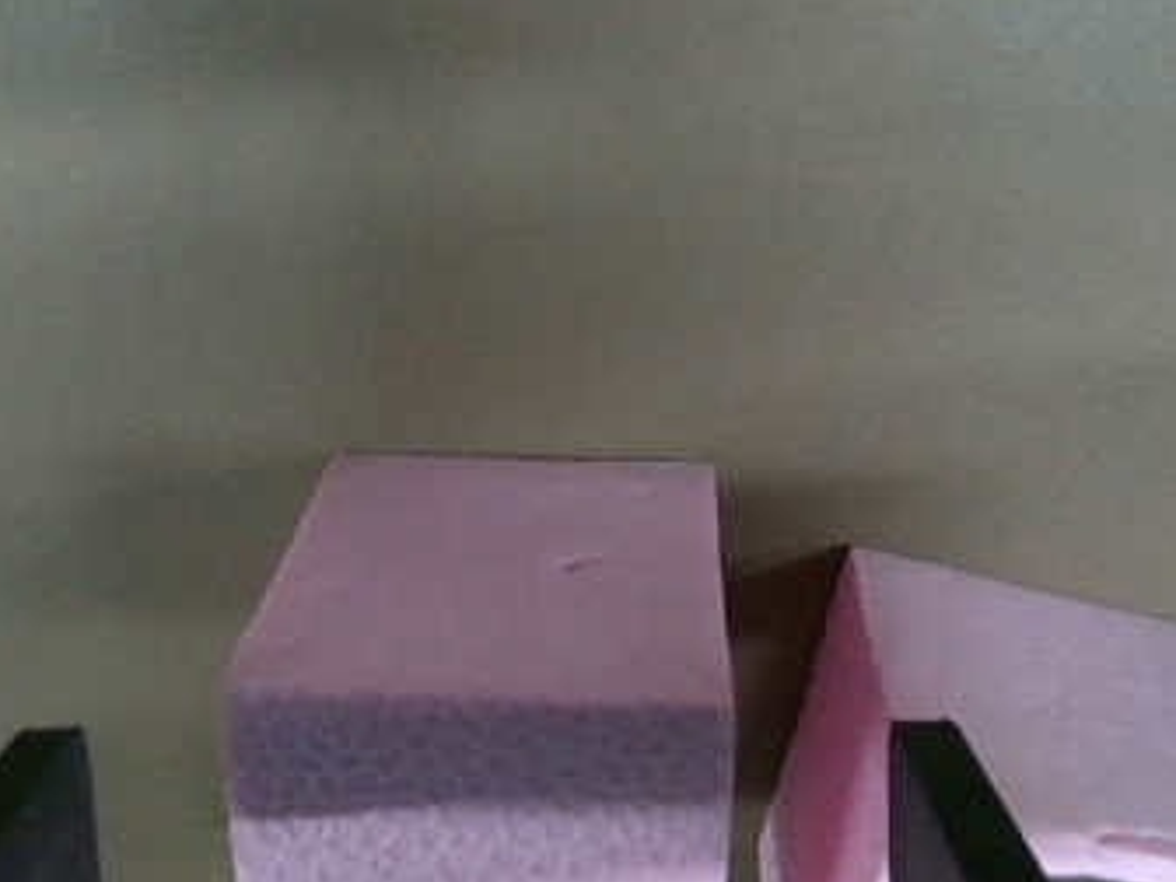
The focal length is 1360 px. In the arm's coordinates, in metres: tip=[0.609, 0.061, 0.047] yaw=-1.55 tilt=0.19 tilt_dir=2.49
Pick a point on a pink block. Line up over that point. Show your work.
Pink block: at (477, 691)
Going straight down, the gripper lands at: (491, 743)
Error right in the picture ≈ 0.000 m
Error up in the picture ≈ 0.013 m
Picture right, in the arm's axes = (cos(yaw), sin(yaw)) = (cos(-1.55), sin(-1.55)) = (0.021, -1.000)
Picture up, in the arm's axes = (-sin(yaw), cos(yaw)) = (1.000, 0.021)
Move = error right × picture right + error up × picture up = 0.000 × (0.021, -1.000) + 0.013 × (1.000, 0.021) = (0.013, 0.000) m
New position = tip + move = (0.609, 0.061) + (0.013, 0.000) = (0.622, 0.061) m
Distance to move = √(0.013² + 0.000²) = 0.013 m
Lined up before the move (within 0.02 m)? 0.013 < 0.02, so yes
